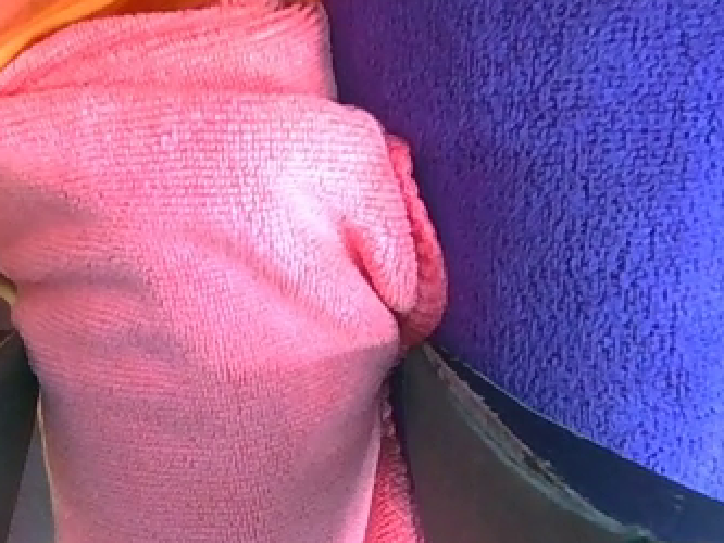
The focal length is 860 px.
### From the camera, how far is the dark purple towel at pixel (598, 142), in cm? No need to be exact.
It's about 13 cm away.

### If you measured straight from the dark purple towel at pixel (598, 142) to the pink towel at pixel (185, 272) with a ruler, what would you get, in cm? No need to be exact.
Roughly 6 cm in a straight line.

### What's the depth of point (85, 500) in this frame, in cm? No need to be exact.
That's 14 cm.

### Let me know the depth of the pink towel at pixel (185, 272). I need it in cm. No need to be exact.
Roughly 12 cm from the viewpoint.

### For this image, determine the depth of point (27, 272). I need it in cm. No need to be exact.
Close to 12 cm.

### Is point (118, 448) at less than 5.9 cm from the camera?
No

